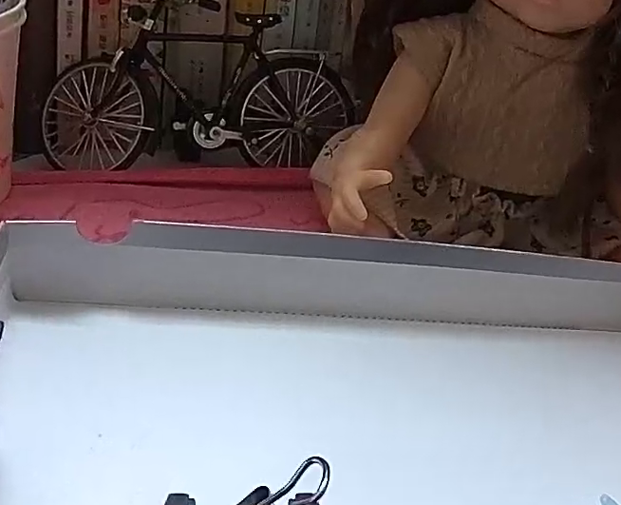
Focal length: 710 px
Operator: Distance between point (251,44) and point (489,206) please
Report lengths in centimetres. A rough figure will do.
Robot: 15
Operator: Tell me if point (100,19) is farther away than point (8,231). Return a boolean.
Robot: True
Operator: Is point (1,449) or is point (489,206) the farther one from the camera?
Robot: point (489,206)
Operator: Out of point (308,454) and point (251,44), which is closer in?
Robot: point (308,454)
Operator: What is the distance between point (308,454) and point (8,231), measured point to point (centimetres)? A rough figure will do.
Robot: 13
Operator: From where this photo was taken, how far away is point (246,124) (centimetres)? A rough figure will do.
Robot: 38
